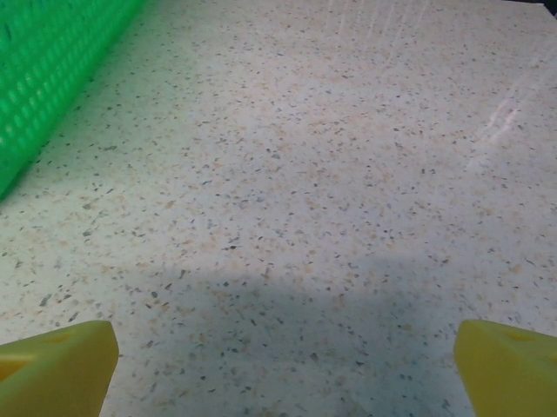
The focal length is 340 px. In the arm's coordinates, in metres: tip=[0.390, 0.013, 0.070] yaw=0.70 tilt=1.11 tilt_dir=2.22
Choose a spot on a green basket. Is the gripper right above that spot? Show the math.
Green basket: pixel (55, 41)
Spot straight below the gripper: (271, 382)
Gap right in the picture ≈ -0.124 m
Gap up in the picture ≈ 0.157 m
Picture right, in the arm's axes = (cos(yaw), sin(yaw)) = (cos(0.70), sin(0.70)) = (0.765, 0.644)
Picture up, in the arm's axes = (-sin(yaw), cos(yaw)) = (-0.644, 0.765)
Move = gap right × picture right + gap up × picture up = -0.124 × (0.765, 0.644) + 0.157 × (-0.644, 0.765) = (-0.196, 0.040) m
New position = tip + move = (0.390, 0.013) + (-0.196, 0.040) = (0.194, 0.053) m
Distance to move = √((-0.196)² + 0.040²) = 0.200 m
Lined up (within 0.02 m)? 0.200 ≥ 0.02, so no
